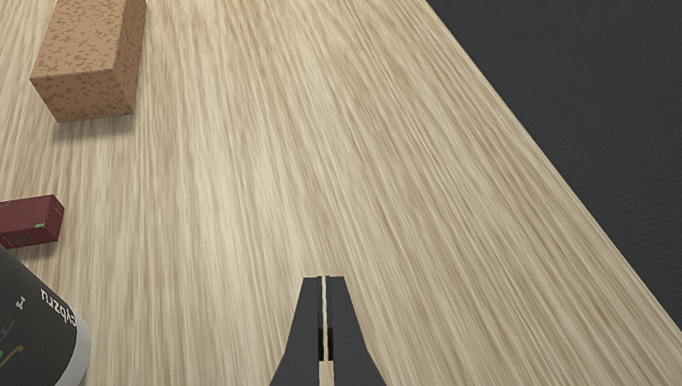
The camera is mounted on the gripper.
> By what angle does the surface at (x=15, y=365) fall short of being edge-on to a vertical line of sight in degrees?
Around 0°.
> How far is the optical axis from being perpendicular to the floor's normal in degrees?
Around 52°.
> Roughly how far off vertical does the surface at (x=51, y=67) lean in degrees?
Around 90°.
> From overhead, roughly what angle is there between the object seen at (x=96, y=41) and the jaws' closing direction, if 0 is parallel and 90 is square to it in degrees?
Around 81°.
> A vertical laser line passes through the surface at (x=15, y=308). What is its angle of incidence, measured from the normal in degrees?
Around 90°.
